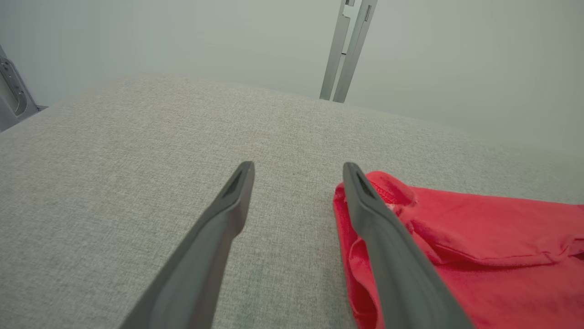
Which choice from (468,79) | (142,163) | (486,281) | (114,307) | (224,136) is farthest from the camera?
(468,79)

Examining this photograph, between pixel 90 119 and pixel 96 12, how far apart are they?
1.834 feet

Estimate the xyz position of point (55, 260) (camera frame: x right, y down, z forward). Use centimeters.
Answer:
(-15.9, 7.3, 13.9)

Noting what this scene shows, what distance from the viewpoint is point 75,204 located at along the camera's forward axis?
0.561 ft

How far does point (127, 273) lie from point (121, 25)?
73.8cm

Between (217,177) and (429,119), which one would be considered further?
(429,119)

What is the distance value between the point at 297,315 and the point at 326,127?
0.227m

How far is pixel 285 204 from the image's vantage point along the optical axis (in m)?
0.195

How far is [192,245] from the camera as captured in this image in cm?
6.6

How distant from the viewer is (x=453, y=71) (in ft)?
1.991

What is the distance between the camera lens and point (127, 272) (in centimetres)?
14.1

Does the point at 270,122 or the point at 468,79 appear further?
the point at 468,79

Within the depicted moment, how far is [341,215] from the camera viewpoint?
187 mm

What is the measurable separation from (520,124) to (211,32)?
97.4cm

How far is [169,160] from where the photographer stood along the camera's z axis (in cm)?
22.0

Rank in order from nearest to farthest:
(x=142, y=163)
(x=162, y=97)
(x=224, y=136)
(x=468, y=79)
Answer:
(x=142, y=163) → (x=224, y=136) → (x=162, y=97) → (x=468, y=79)

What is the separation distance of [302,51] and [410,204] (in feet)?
1.751

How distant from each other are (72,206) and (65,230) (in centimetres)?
2.2

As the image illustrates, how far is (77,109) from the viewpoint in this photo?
28.0 centimetres

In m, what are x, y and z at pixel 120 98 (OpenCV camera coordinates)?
(-0.242, -0.077, 0.306)

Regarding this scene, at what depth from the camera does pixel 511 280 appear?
169 millimetres

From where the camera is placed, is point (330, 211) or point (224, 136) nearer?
point (330, 211)

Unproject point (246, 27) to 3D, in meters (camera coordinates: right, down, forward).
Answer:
(-0.120, -0.336, 0.587)
